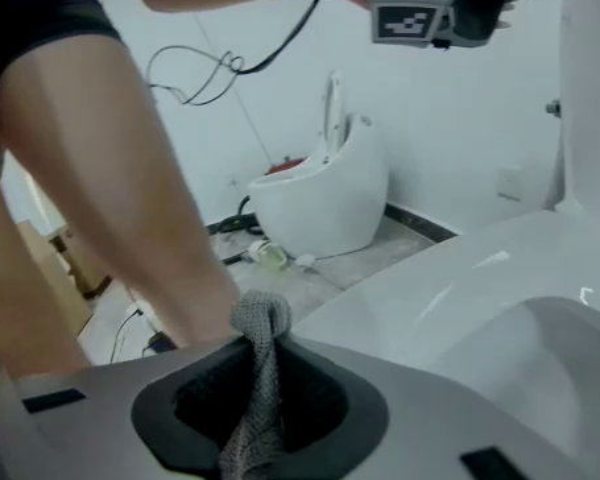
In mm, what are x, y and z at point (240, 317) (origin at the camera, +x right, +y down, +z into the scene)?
(-30, 41, 98)

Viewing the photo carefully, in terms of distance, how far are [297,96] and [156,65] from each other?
118.3 cm

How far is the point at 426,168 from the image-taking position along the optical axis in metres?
0.86

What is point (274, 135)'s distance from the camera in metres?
1.39

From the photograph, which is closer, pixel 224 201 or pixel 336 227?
pixel 336 227

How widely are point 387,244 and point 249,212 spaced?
0.97 meters

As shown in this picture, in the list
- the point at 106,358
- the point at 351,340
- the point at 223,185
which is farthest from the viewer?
the point at 223,185

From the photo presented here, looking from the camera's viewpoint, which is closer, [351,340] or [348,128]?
[351,340]

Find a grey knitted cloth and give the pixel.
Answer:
[253, 405]

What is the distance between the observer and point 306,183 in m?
0.79

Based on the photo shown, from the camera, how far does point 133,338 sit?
28.27 inches

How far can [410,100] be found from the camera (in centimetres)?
77.1

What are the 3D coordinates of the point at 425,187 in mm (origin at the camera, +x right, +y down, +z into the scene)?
(618, -248, 912)

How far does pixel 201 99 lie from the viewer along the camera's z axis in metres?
1.22

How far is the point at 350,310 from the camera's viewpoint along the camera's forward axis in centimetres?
15.2

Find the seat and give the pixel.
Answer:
(524, 292)

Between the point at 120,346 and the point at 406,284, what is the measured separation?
3.957ft

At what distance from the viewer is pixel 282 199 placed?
32.74 inches

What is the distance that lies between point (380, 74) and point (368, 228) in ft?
2.63
